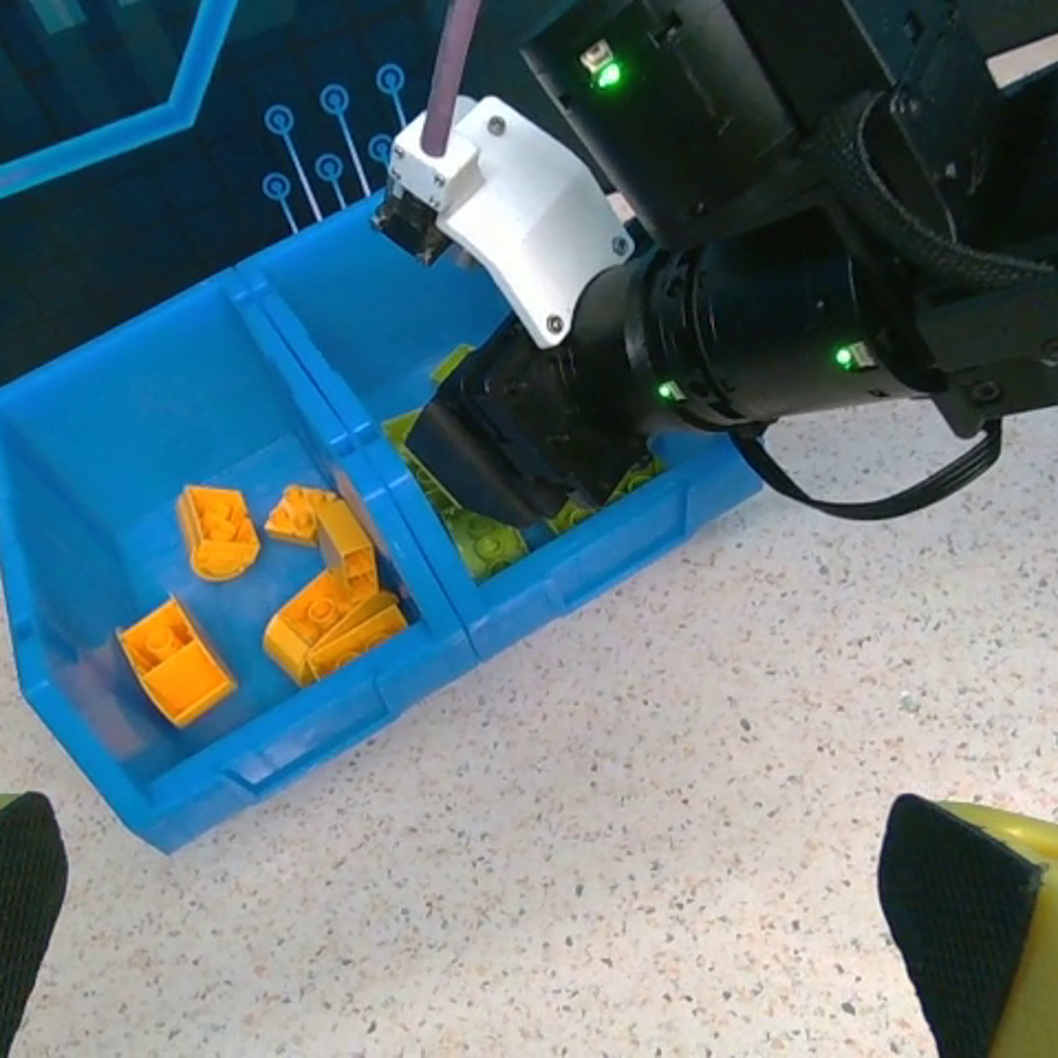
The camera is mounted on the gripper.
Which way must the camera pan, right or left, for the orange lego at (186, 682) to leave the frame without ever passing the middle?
right
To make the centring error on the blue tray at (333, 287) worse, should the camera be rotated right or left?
right
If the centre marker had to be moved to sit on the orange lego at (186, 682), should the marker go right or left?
left
